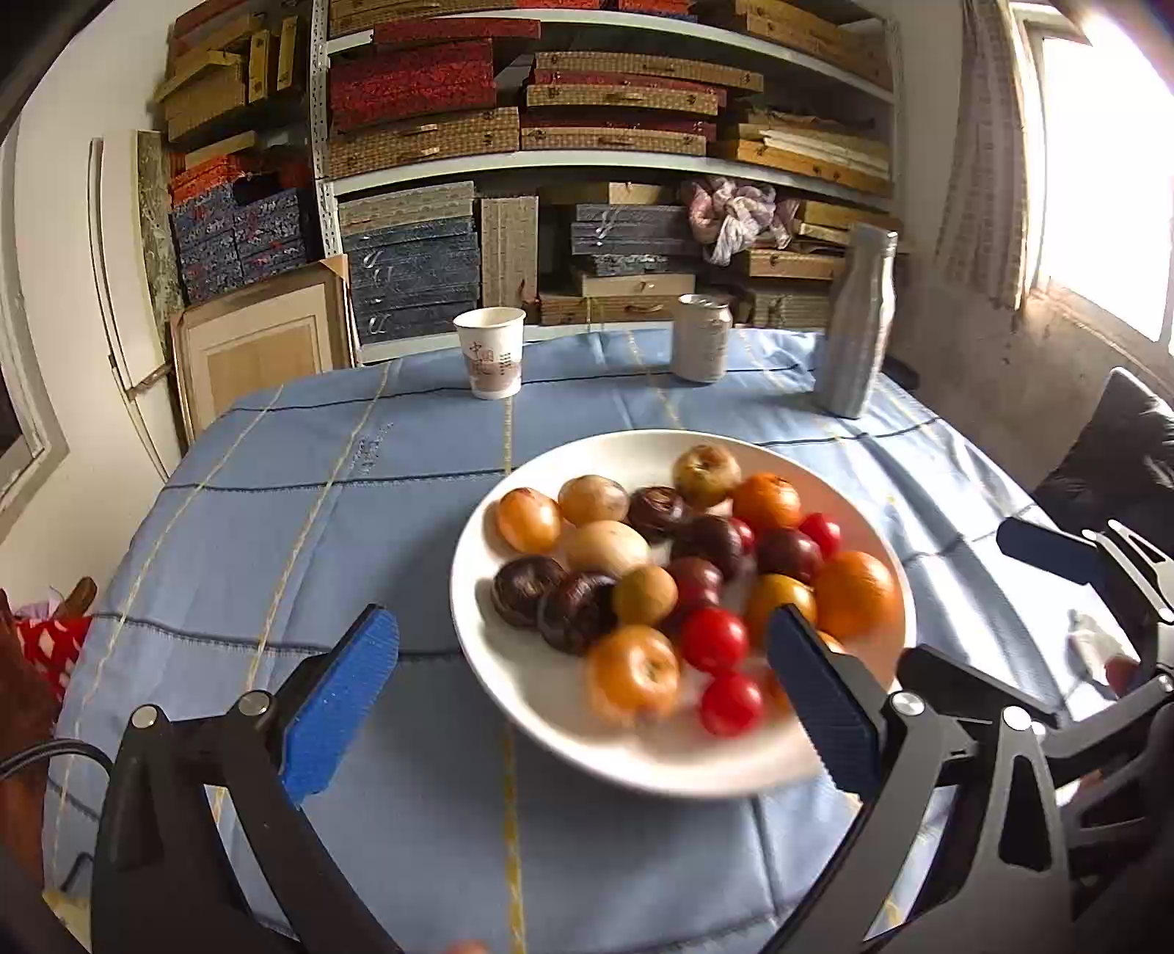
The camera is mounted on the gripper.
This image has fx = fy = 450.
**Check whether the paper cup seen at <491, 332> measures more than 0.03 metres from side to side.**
Yes.

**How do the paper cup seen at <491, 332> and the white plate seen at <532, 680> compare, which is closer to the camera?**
The white plate, I think.

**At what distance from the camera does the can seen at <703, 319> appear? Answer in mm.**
The camera is 439 millimetres from the can seen at <703, 319>.

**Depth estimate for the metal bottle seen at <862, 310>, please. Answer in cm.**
37 centimetres or so.

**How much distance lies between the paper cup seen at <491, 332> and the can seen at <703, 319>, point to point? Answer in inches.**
I get 9 inches.

